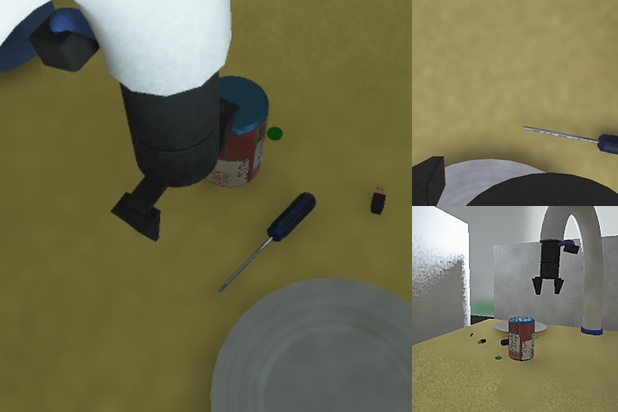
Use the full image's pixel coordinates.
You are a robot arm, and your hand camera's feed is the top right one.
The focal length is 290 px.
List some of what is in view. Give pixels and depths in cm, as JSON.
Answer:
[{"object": "screwdriver", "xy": [616, 144], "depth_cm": 30.4}]

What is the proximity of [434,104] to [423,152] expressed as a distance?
0.059 m

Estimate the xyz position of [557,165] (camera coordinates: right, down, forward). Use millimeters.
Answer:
(48, 72, 333)

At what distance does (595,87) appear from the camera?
30.7cm

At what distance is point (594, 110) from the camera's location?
31.5 cm

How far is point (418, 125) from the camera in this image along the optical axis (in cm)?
32.0

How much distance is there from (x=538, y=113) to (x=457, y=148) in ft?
0.327

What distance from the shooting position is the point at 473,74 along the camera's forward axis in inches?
11.97

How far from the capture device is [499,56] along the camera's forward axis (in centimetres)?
29.9

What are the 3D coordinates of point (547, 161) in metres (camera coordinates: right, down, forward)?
(0.037, 0.066, 0.332)

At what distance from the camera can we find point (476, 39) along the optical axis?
11.59 inches

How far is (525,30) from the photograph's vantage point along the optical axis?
0.292 m

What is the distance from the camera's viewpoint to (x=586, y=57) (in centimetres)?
29.9
